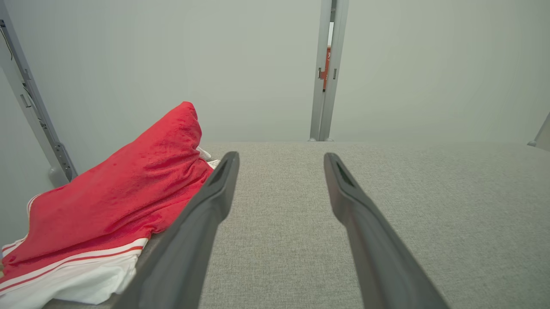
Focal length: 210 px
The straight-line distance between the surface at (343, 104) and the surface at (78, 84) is 92 cm.
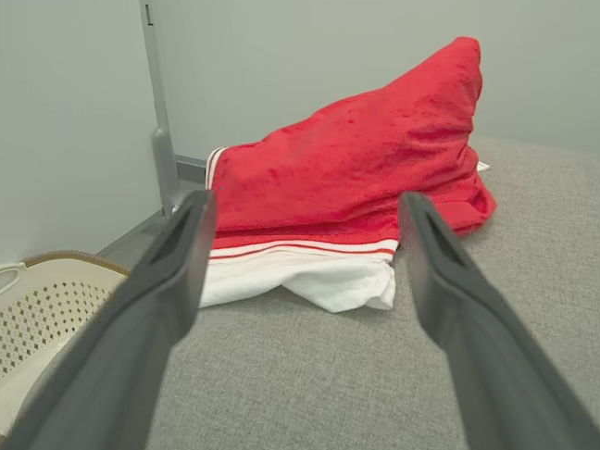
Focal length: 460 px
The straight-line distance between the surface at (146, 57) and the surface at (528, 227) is 65 cm.
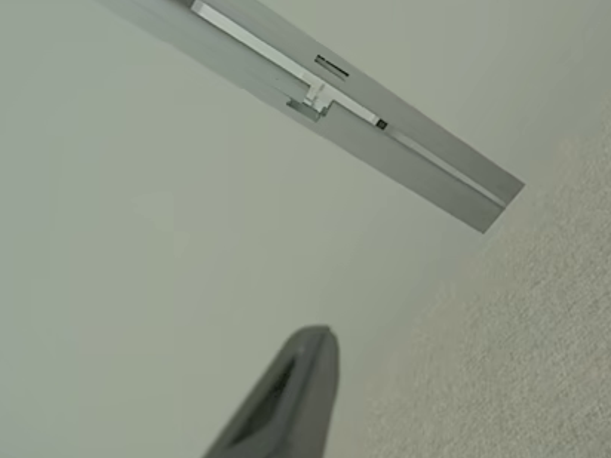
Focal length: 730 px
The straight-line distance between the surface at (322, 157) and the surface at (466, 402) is 47 cm.
